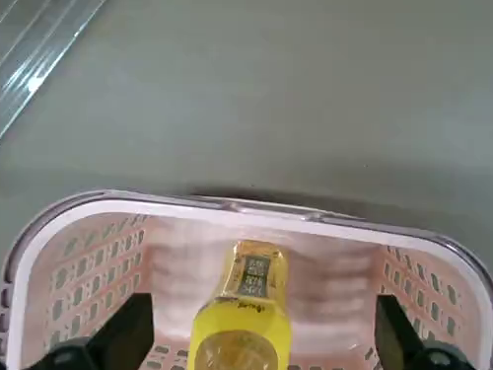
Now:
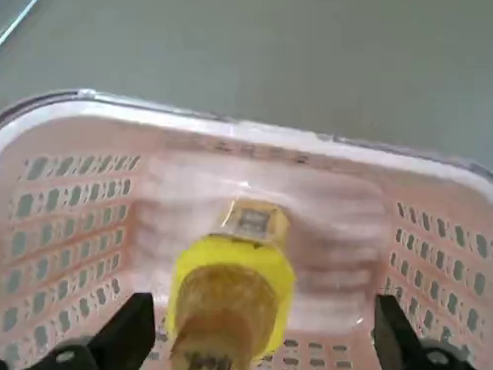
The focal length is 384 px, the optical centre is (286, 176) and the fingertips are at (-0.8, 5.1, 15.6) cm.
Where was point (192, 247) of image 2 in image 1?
[205, 311]
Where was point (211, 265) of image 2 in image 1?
[222, 332]
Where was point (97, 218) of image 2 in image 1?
[117, 271]
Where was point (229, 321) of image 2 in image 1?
out of view
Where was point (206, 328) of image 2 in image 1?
out of view
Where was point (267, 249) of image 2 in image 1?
[268, 311]
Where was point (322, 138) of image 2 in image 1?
[309, 220]
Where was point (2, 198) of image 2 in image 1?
[44, 278]
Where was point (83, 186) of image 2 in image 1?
[105, 248]
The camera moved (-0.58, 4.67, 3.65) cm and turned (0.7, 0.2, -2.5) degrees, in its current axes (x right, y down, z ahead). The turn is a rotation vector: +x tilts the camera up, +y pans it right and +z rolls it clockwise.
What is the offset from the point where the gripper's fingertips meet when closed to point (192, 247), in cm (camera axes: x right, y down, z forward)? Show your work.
Match in image 1: (205, 311)
Lens distortion: small
Corrected for the turn = (205, 311) rotated by (-0.7, -0.2, 2.5) degrees = (197, 313)
Shift in y = 313 - 247 = 66 px
Pixels from centre = 313 - 176 = 137 px
Depth = (focal length * move down - pixels from centre * move ahead) / shift = (384 * 4.67 - 137 * 3.65) / 66 = (1793.28 - 500.05) / 66 = 1293.23 / 66 = 19.6 cm
Right of the camera = (x - centre x) * depth / focal length = (192 - 286) * 19.6 / 384 = -4.8 cm
Down from the camera = (y - centre y) * depth / focal length = (247 - 176) * 19.6 / 384 = 3.6 cm
From the fingertips = (right, down, depth) - fingertips = (-4.8, 3.6, 19.6) - (-0.8, 5.1, 15.6) = (-4.0, -1.5, 4.0) cm
Would closing now pinch that exact spot? no
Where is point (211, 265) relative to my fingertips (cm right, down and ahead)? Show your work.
Match in image 1: (222, 332)
Lens distortion: small
Corrected for the turn = (222, 332) rotated by (-0.7, -0.2, 2.5) degrees = (213, 335)
Shift in y = 335 - 265 = 70 px
Pixels from centre = 335 - 176 = 159 px
Depth = (focal length * move down - pixels from centre * move ahead) / shift = (384 * 4.67 - 159 * 3.65) / 70 = (1793.28 - 580.35) / 70 = 1212.93 / 70 = 17.3 cm
Right of the camera = (x - centre x) * depth / focal length = (211 - 286) * 17.3 / 384 = -3.4 cm
Down from the camera = (y - centre y) * depth / focal length = (265 - 176) * 17.3 / 384 = 4.0 cm
From the fingertips = (right, down, depth) - fingertips = (-3.4, 4.0, 17.3) - (-0.8, 5.1, 15.6) = (-2.6, -1.1, 1.7) cm
Would closing now pinch that exact spot? no
